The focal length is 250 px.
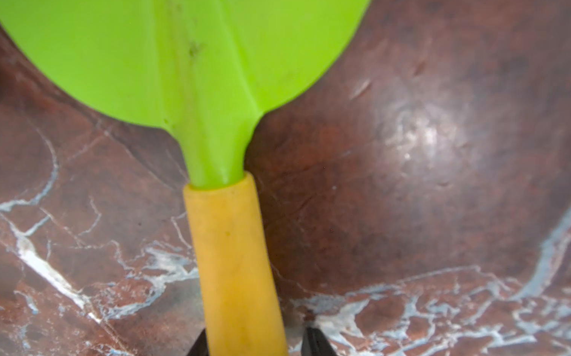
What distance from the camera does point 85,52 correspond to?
5.2cm

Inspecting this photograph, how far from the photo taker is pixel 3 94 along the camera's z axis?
0.06m

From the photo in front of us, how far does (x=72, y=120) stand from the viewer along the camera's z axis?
63 mm

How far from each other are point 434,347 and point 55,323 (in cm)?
17.0

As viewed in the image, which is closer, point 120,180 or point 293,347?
point 120,180

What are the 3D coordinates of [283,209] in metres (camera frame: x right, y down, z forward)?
(-0.001, 0.009, 0.072)

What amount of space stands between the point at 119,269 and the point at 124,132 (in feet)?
0.18

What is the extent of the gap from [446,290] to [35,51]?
0.12 m

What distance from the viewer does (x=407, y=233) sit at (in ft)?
0.24

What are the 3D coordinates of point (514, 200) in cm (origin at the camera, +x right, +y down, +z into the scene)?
(5.5, 0.5, 6.7)

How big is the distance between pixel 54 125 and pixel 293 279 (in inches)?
3.25

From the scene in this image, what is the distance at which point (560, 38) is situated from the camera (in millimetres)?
52

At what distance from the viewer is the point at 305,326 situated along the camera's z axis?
0.318 ft

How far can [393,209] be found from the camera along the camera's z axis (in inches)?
2.77

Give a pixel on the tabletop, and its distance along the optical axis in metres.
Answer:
(455, 239), 0.074 metres

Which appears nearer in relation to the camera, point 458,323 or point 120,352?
point 458,323

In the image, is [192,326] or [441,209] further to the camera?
[192,326]

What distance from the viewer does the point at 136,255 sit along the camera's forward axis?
0.09 meters
